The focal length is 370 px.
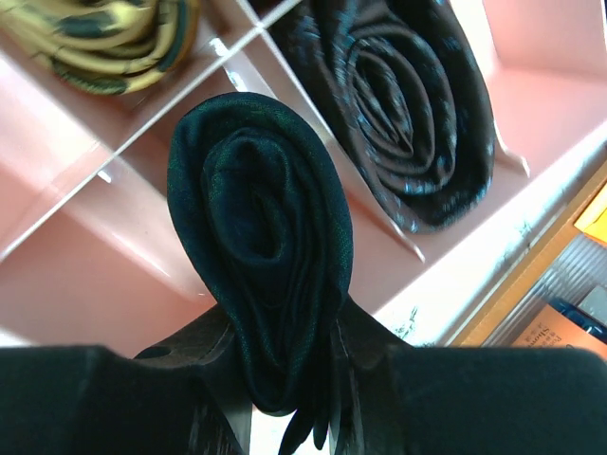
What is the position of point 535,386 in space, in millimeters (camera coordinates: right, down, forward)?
(19, 13, 31)

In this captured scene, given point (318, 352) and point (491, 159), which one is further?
point (491, 159)

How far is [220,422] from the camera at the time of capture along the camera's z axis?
0.227 ft

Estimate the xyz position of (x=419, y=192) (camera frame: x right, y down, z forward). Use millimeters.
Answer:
(49, -16, 162)

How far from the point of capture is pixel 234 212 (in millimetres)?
98

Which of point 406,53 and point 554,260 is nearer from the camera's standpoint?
point 406,53

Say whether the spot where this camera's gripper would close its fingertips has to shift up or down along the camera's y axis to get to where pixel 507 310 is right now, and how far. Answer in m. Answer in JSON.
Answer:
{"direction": "down", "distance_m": 0.047}

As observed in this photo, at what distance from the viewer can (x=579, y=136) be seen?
0.564 feet

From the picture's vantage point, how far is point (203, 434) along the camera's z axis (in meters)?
0.063

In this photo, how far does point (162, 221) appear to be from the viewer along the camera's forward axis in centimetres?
19.9

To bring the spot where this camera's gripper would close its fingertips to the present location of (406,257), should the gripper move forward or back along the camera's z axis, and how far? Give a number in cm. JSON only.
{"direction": "forward", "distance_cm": 2.8}

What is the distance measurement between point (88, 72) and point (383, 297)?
0.140m

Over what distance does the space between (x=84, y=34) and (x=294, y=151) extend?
6.4 cm

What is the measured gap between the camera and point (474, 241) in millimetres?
286

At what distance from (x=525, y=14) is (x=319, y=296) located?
0.180 meters

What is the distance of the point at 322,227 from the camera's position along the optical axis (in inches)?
3.77

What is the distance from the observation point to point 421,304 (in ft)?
0.983

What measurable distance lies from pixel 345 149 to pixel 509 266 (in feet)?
0.772

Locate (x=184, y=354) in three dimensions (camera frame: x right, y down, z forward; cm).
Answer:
(-2.3, 2.4, 7.1)

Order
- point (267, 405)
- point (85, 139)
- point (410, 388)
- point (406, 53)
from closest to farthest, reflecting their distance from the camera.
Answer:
point (410, 388) → point (267, 405) → point (406, 53) → point (85, 139)

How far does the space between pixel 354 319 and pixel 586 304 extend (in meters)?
0.334

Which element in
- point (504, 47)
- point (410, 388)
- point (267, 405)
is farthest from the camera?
point (504, 47)

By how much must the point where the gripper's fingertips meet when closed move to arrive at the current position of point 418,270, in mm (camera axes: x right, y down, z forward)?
(59, 0, 26)

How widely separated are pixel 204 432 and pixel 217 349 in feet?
0.052

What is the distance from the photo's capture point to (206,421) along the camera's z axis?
6.0 centimetres

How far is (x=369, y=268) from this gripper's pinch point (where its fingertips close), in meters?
0.044

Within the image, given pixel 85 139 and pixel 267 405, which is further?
pixel 85 139
